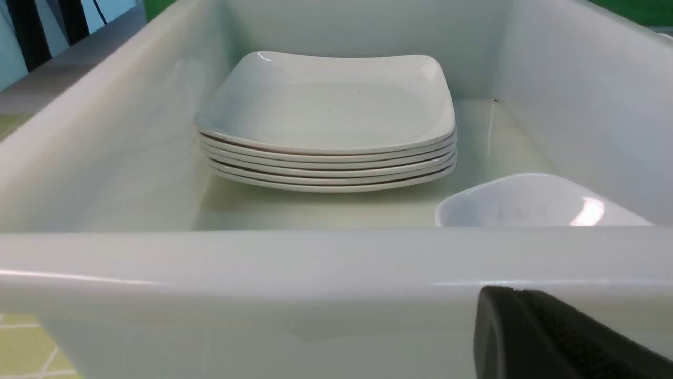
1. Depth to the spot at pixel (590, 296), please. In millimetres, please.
It's roughly 142 mm from the lens.
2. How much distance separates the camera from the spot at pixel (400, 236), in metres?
The spot at pixel (400, 236) sits about 0.158 m away.
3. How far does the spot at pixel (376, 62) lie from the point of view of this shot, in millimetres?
556 mm from the camera.
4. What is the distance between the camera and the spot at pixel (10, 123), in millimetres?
About 616 mm from the camera.
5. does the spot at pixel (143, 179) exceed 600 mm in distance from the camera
Nope
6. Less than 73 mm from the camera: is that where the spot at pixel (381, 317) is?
Nope
